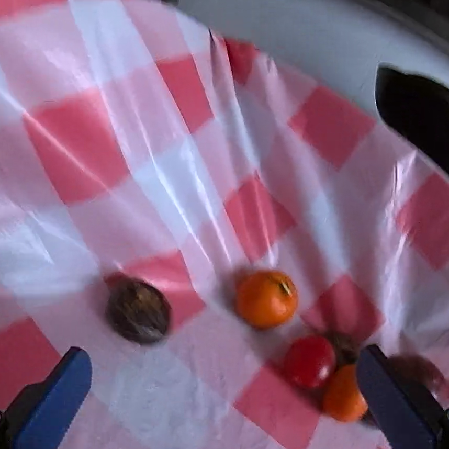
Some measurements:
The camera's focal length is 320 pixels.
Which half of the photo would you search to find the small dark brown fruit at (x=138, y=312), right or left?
left
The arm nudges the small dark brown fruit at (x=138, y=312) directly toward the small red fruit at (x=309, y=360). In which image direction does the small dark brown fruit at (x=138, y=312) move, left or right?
right
